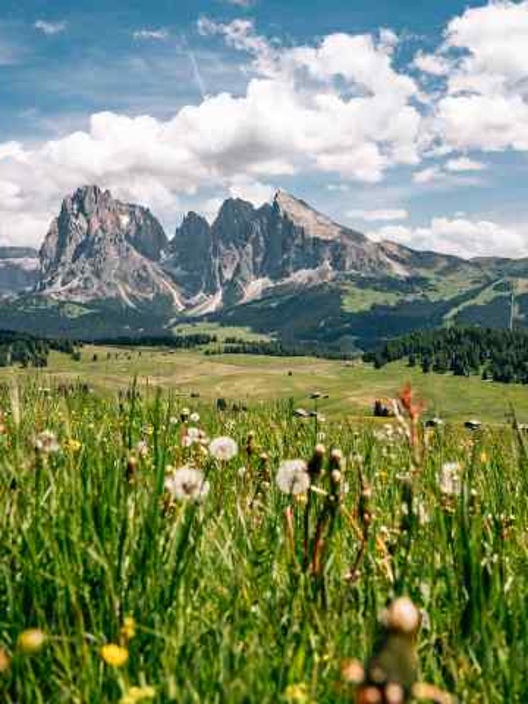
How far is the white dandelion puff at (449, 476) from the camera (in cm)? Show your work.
Edges: (449, 462), (449, 495)
Real span ≈ 24.8 cm
Span in pixels = 495 - 462 = 33 px
Focal length ≈ 660 px
Depth = focal length * real span / span in pixels = 660 * 24.8 / 33 = 496.0 cm
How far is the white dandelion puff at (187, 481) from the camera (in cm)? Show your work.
Edges: (163, 484), (210, 484)
Real span ≈ 25.3 cm
Span in pixels = 210 - 163 = 47 px
Depth = focal length * real span / span in pixels = 660 * 25.3 / 47 = 355.3 cm
